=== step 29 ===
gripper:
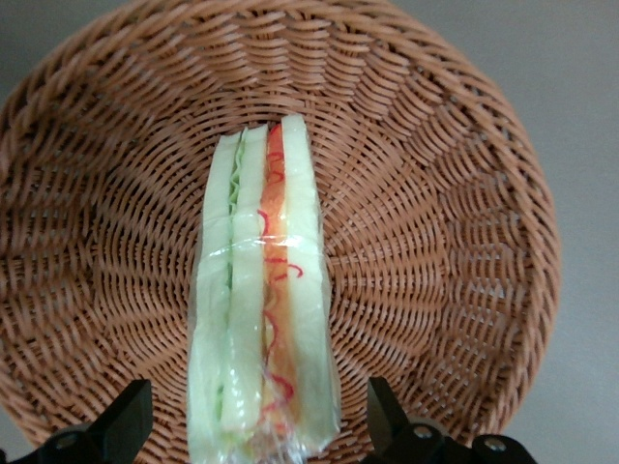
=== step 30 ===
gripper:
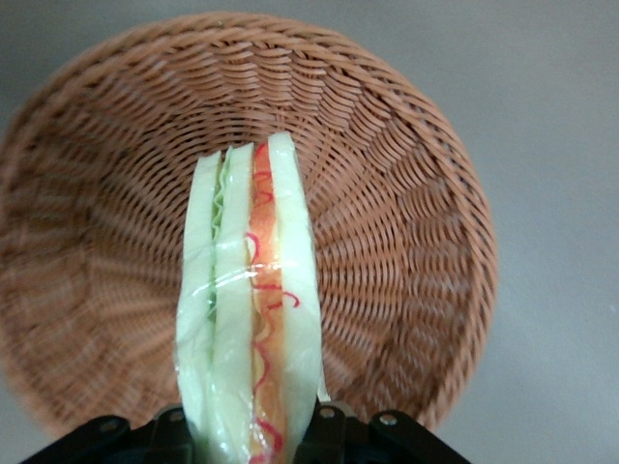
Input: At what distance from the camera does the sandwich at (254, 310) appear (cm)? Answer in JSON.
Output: {"answer_cm": 11.3}
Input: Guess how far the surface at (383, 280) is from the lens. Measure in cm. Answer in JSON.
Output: {"answer_cm": 25.3}
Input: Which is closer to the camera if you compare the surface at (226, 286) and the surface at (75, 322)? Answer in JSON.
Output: {"answer": "surface at (226, 286)"}
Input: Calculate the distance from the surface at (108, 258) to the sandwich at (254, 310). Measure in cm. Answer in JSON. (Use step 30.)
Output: {"answer_cm": 17.6}
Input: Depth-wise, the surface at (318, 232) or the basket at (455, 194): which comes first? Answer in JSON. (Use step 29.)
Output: {"answer": "surface at (318, 232)"}
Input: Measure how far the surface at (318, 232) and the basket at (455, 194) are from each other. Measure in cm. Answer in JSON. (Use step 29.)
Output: {"answer_cm": 9.5}
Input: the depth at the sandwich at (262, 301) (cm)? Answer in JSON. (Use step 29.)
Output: {"answer_cm": 14.5}
